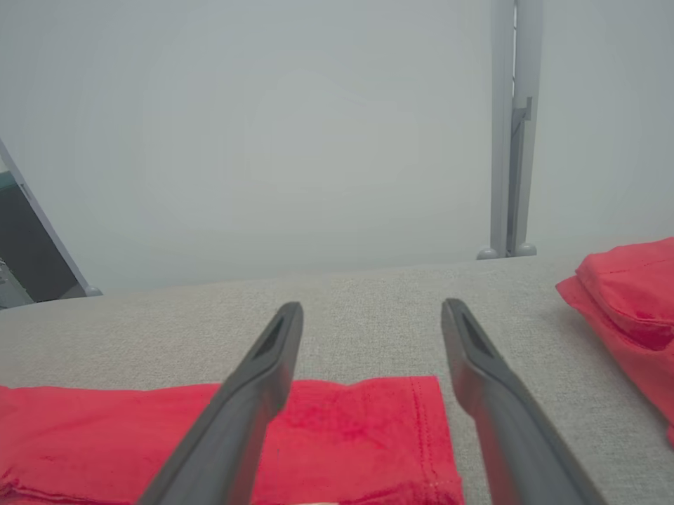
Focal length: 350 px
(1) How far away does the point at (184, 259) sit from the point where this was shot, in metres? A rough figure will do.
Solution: 0.79
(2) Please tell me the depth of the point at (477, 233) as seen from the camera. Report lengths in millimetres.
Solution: 648
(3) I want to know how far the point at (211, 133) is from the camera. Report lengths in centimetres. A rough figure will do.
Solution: 67
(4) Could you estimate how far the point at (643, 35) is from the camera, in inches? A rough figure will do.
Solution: 19
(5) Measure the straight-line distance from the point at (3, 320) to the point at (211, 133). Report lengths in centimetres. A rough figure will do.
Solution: 45
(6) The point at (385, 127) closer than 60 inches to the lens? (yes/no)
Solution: yes
